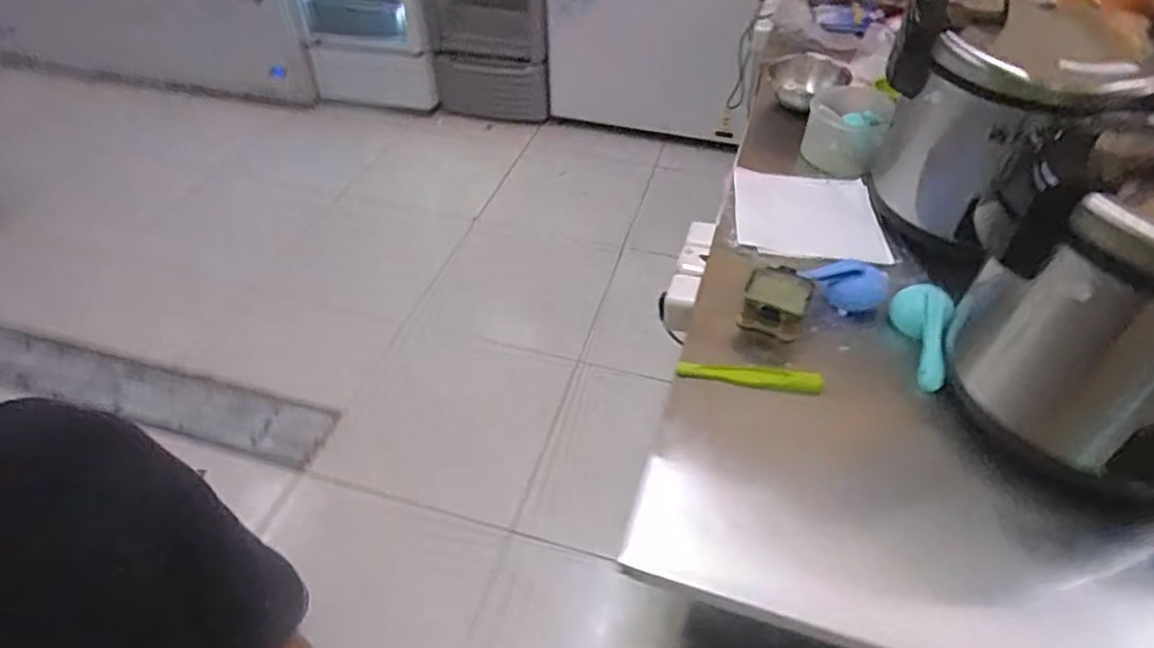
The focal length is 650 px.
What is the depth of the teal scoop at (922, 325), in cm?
100.3
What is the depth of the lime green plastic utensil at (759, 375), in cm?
98.3
